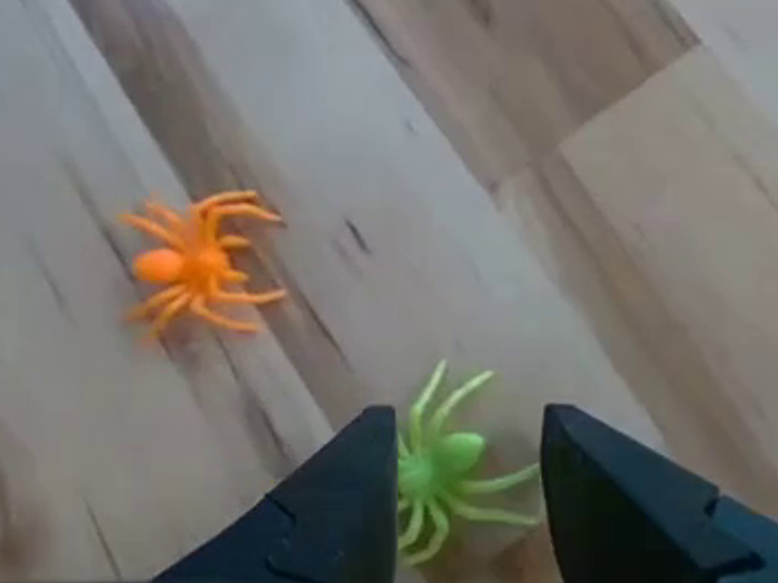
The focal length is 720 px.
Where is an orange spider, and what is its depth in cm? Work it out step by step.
Position in the image: (197, 266)
Opposite edges: (198, 204), (206, 319)
Apparent size = √((206 - 198)² + (319 - 204)²) = 115 px
Actual size ≈ 2.1 cm
Depth = focal length · actual size / apparent size = 720 · 2.1 / 115 = 13.1 cm
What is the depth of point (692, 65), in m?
0.119
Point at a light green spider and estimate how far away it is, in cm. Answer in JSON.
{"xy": [445, 469], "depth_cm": 11.5}
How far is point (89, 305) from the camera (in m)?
0.133
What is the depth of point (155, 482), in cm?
12.5
